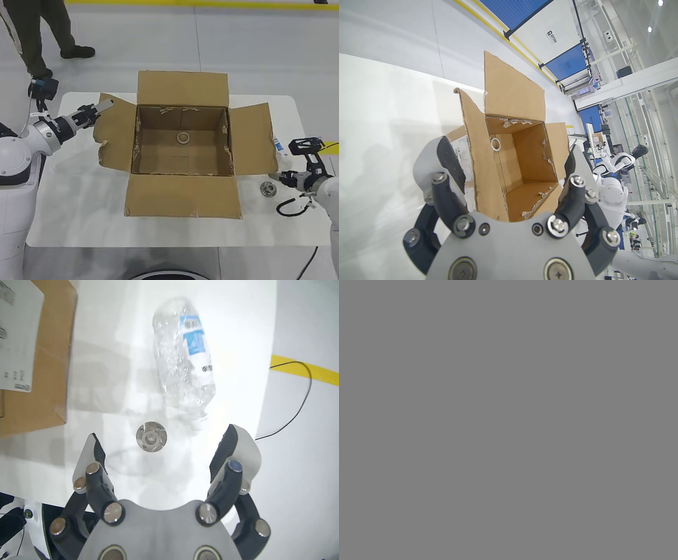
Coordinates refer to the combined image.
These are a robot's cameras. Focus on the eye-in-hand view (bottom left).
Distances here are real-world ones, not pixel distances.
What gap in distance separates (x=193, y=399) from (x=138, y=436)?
0.12m

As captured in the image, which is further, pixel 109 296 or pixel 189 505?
pixel 109 296

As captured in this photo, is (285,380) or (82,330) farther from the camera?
(285,380)

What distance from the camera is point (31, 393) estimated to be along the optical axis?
16.8 cm

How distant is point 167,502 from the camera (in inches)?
10.35

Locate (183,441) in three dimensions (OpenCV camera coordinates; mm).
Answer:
(32, 44, 245)

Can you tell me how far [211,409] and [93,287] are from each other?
30.2 centimetres

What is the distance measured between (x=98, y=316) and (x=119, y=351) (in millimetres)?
71

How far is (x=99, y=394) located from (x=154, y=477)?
0.614 feet

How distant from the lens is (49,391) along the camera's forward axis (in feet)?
0.65

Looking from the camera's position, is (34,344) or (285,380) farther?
(285,380)

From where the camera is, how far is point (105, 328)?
8.49 inches

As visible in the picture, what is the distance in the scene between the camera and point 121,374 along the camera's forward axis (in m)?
0.23

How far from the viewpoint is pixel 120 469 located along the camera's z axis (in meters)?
0.25

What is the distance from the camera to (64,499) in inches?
10.47

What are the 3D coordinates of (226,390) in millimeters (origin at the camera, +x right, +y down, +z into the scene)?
(108, -50, 232)

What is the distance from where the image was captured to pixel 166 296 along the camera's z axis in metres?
0.21
